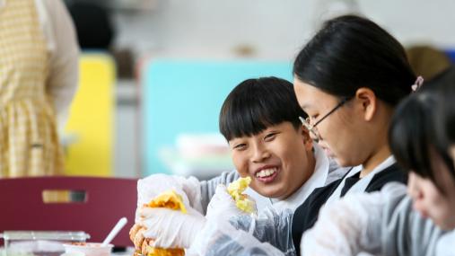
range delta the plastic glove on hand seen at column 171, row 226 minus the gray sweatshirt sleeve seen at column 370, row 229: 0.5 meters
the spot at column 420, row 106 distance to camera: 2.8 meters
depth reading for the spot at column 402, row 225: 2.9 meters
